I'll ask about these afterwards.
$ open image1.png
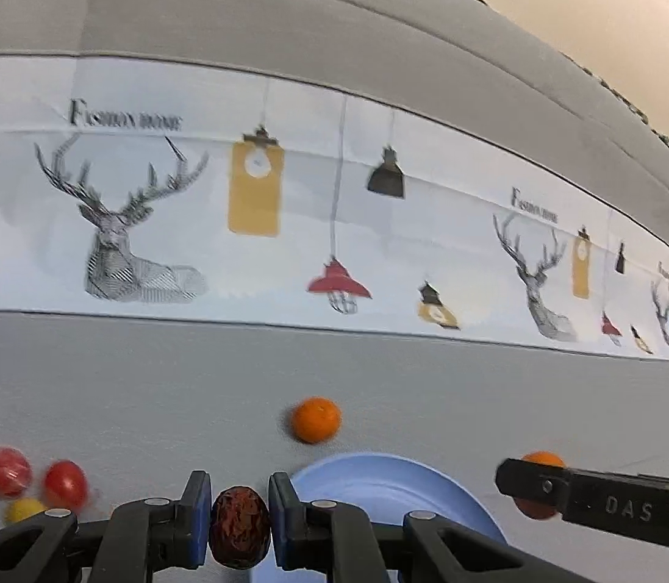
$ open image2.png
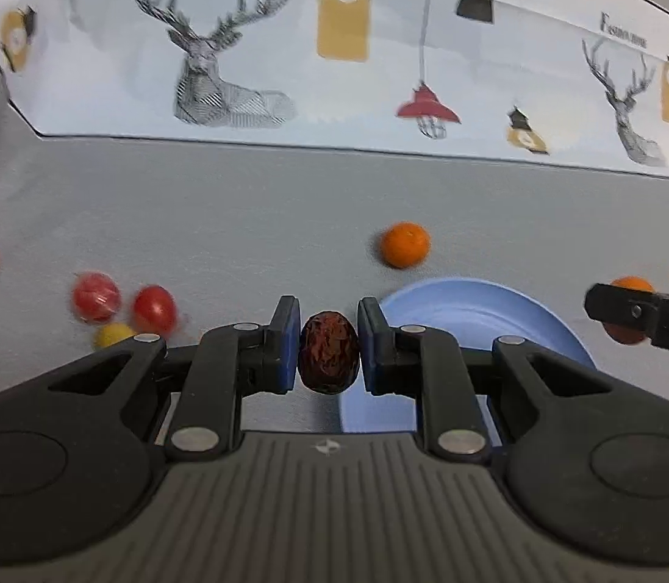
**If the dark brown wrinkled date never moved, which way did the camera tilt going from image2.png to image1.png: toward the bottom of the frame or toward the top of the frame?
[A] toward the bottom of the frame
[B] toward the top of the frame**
[B]

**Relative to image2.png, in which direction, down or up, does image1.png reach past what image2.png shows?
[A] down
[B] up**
[B]

